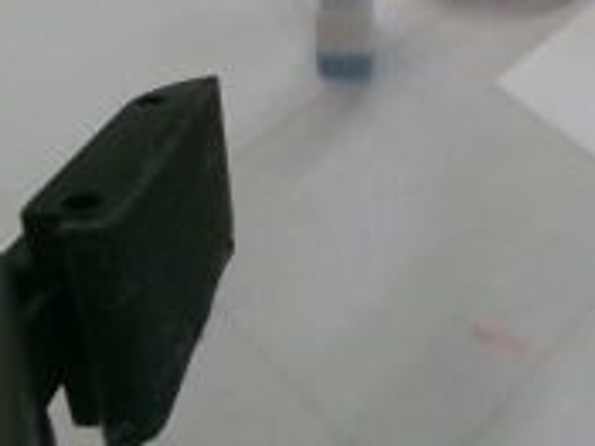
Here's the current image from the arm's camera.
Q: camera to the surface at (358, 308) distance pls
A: 17 centimeters.
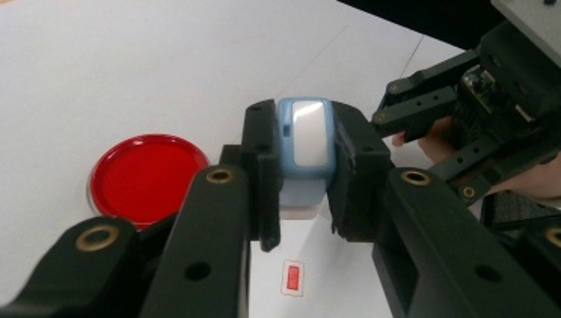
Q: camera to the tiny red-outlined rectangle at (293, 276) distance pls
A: 21 centimeters.
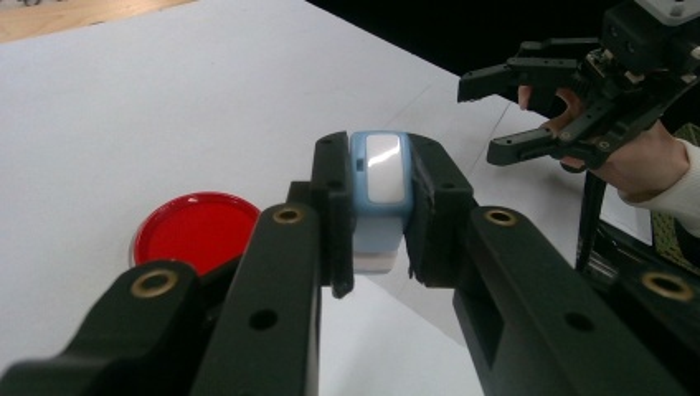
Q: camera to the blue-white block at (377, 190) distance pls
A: 10 centimeters.
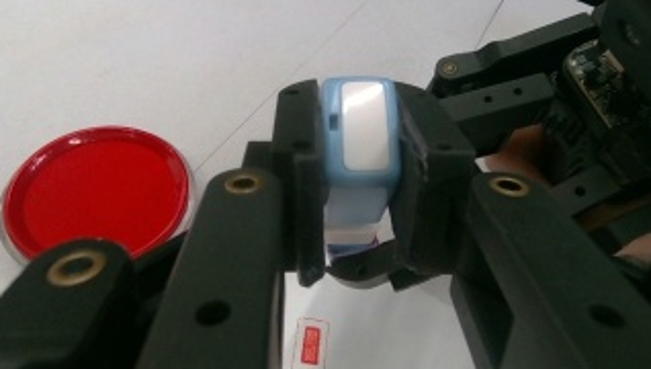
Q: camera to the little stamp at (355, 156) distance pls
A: 10 centimeters.
